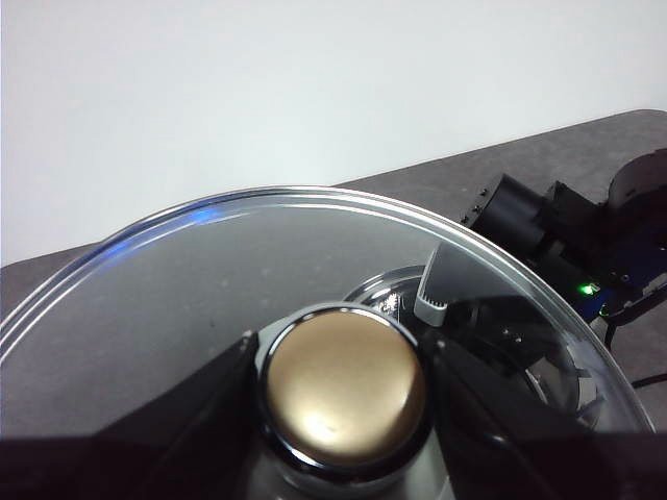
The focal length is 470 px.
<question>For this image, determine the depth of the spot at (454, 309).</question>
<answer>about 22.1 cm</answer>
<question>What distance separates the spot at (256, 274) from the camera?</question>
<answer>about 21.2 cm</answer>
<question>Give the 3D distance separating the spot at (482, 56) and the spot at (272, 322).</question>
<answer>about 82.0 cm</answer>
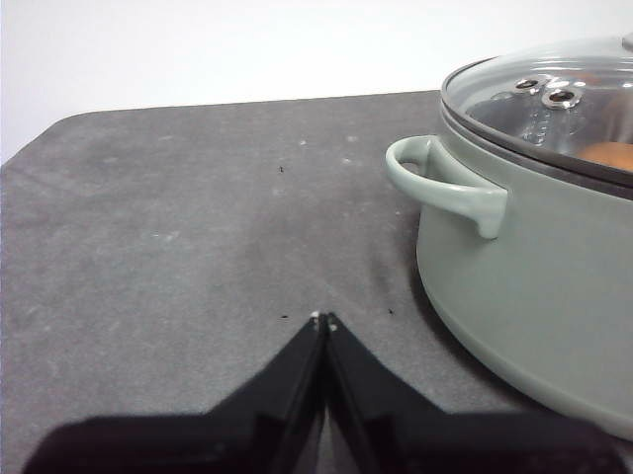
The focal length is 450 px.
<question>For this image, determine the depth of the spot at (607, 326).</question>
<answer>about 17.9 cm</answer>
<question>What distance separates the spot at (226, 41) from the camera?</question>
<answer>about 69.2 cm</answer>
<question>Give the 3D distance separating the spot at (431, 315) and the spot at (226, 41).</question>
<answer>about 57.1 cm</answer>
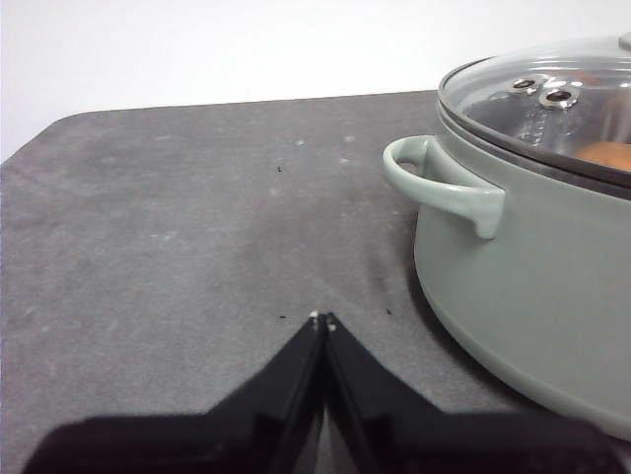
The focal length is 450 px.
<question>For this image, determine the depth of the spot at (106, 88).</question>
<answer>about 71.3 cm</answer>
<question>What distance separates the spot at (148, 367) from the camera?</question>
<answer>about 27.3 cm</answer>
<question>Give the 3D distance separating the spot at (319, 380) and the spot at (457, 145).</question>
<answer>about 15.0 cm</answer>
